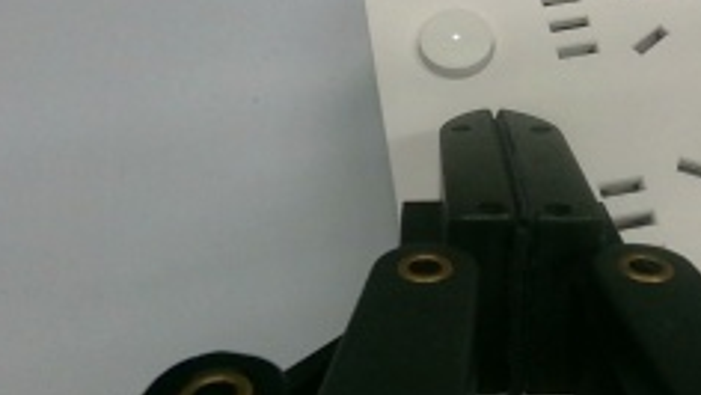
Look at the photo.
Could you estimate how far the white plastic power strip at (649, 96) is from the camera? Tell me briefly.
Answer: The white plastic power strip at (649, 96) sits about 0.113 m away.
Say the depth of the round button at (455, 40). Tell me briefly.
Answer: It's roughly 0.123 m from the lens.
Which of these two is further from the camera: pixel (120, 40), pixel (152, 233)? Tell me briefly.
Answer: I'd go with pixel (120, 40).
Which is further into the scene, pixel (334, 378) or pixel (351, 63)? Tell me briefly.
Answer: Pixel (351, 63), I'd say.
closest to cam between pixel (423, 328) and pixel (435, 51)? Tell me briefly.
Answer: Pixel (423, 328).
